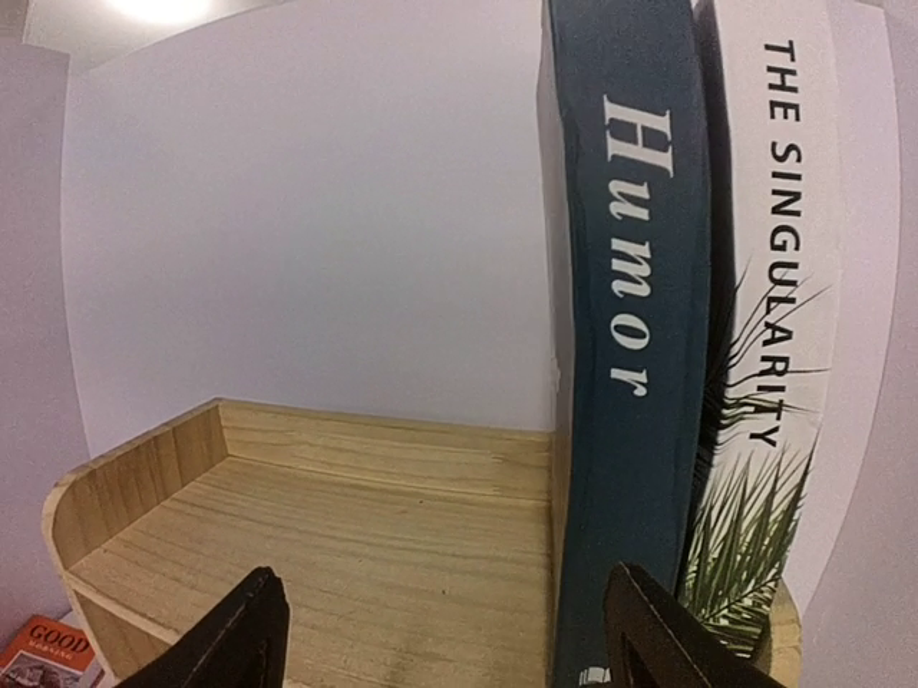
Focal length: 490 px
Measure the gap from the fingertips to the book @ x=623, y=129. Tell me briefly.
Answer:
It's 118 mm.
